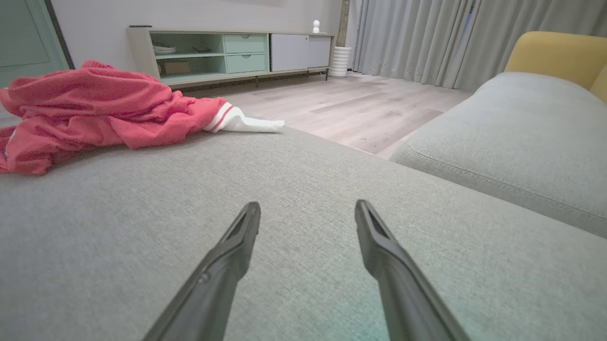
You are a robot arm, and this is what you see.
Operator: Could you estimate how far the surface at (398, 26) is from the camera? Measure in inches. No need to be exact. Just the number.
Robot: 122
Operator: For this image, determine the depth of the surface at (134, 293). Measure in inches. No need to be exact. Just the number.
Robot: 5
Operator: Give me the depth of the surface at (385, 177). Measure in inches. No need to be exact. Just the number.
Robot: 10
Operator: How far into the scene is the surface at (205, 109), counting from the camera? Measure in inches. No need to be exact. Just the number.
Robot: 12
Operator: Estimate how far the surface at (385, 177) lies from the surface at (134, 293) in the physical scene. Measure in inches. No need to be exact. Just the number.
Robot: 9
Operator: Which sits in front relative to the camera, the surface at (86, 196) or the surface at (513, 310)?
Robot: surface at (513, 310)
